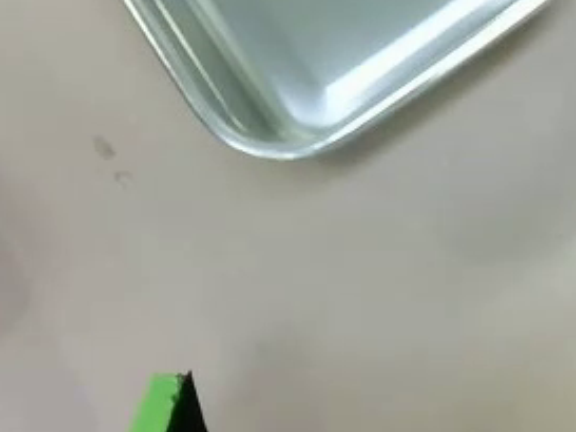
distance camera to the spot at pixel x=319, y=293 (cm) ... 25
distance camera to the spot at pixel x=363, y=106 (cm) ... 25
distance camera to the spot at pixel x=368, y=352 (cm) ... 25
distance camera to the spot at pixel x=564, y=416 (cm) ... 23
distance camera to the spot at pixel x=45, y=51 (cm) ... 28
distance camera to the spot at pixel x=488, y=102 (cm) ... 24
